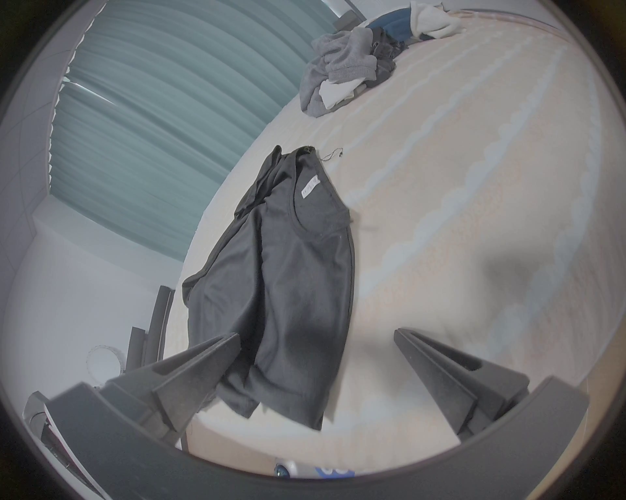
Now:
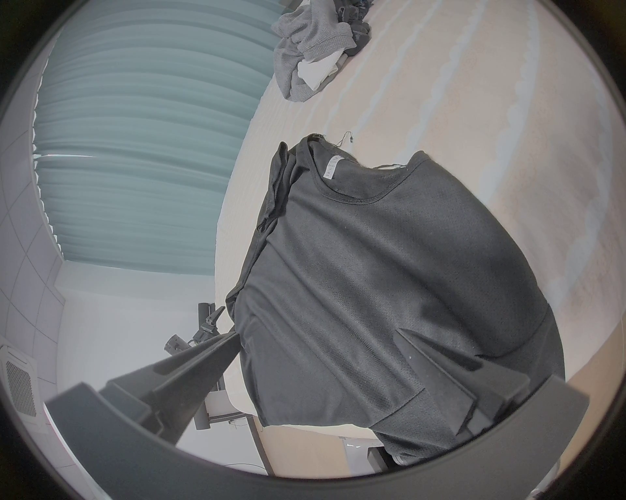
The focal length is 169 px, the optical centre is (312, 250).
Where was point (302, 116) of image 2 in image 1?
[309, 129]
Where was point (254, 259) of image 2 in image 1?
[222, 247]
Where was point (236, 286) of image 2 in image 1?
[199, 273]
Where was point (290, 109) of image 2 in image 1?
[303, 121]
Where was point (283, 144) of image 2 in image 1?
[278, 147]
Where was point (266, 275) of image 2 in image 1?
[225, 269]
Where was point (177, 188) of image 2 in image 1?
[177, 164]
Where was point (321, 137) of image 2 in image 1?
[313, 151]
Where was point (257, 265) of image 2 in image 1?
[222, 254]
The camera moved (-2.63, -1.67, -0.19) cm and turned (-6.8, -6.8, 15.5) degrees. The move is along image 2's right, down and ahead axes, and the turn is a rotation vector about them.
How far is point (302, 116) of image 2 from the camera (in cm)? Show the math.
Same point in image 1: (309, 129)
Lens distortion: too large to triangulate
Depth by eye ~ 29.0 cm
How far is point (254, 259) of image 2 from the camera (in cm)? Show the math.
Same point in image 1: (222, 247)
Lens distortion: too large to triangulate
Depth by eye ~ 38.7 cm
